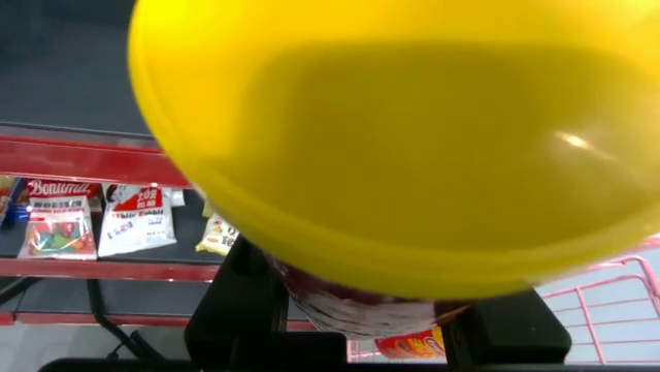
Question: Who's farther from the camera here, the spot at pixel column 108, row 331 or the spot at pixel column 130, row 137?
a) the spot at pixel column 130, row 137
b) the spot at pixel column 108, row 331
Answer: b

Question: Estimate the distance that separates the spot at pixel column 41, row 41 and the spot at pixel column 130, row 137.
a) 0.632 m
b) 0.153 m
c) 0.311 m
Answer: b

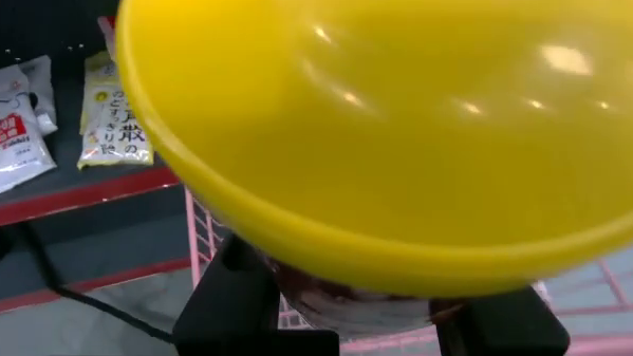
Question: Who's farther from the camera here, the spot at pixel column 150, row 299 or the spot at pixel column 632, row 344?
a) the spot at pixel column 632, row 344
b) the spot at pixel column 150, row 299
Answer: b

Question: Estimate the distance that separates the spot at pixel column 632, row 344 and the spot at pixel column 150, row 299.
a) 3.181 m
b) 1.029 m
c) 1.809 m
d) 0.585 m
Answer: b

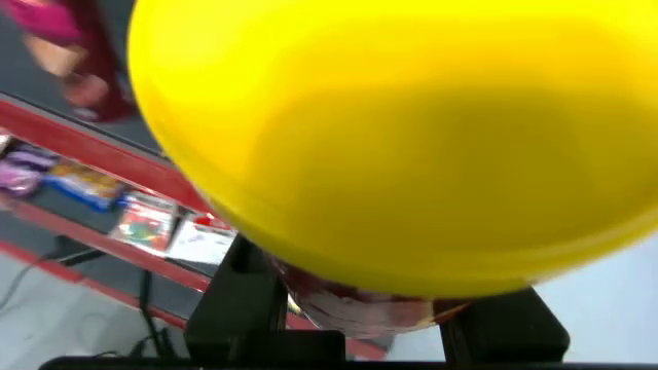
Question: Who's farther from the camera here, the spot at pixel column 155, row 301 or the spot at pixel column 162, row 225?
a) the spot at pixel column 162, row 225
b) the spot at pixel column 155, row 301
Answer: b

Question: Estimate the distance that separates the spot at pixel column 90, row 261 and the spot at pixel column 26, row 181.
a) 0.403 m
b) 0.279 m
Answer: a

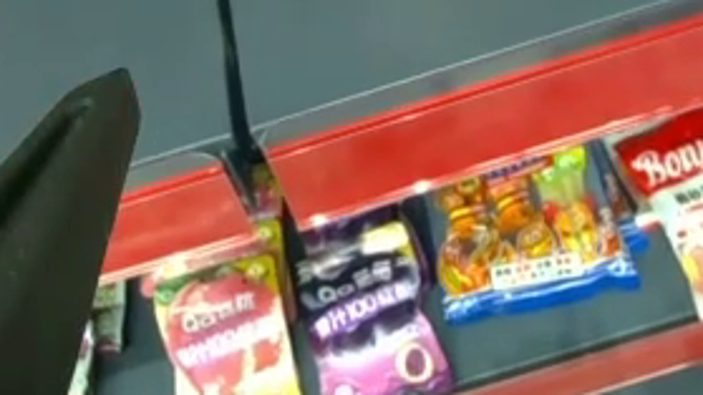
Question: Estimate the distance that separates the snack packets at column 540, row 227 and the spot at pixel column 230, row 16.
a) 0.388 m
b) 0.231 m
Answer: a

